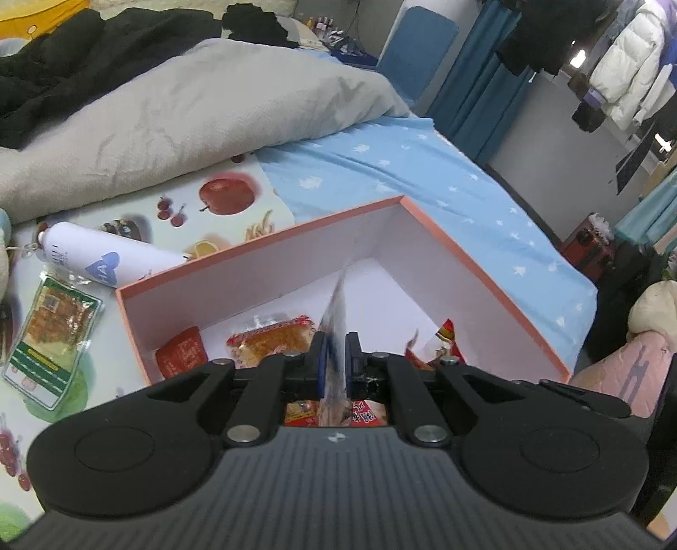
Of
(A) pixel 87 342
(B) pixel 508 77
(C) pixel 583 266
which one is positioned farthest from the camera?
(B) pixel 508 77

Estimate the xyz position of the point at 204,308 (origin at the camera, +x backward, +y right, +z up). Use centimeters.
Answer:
(-29.1, -13.1, -4.2)

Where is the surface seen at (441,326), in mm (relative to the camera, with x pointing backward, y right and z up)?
(-406, 139, -81)

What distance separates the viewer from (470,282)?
1.141 feet

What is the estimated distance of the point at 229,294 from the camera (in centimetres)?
30.3

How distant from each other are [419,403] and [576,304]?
28.09 inches

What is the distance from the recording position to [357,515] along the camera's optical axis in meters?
0.039

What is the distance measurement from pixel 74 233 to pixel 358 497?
39.1 centimetres

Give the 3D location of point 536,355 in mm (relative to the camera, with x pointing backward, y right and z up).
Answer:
(-298, 225, -102)

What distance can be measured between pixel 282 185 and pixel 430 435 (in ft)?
1.597

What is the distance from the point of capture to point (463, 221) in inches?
23.22

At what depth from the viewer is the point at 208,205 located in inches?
16.83

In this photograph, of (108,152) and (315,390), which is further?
(108,152)

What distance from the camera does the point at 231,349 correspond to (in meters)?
0.315

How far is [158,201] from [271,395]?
16.86 inches

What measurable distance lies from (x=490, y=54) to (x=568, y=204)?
117.8 centimetres

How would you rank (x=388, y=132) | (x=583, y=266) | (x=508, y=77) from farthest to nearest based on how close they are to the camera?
(x=508, y=77)
(x=583, y=266)
(x=388, y=132)

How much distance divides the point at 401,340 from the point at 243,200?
0.300m

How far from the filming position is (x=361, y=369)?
0.340 ft

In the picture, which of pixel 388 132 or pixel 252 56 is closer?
pixel 252 56

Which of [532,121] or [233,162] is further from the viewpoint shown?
[532,121]

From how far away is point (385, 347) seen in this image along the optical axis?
376 mm

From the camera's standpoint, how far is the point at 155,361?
0.274 meters
